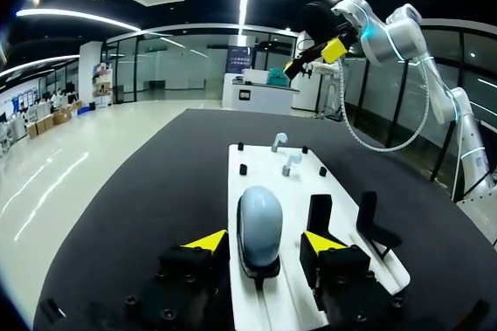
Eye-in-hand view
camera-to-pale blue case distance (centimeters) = 10
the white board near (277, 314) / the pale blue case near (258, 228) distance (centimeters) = 6
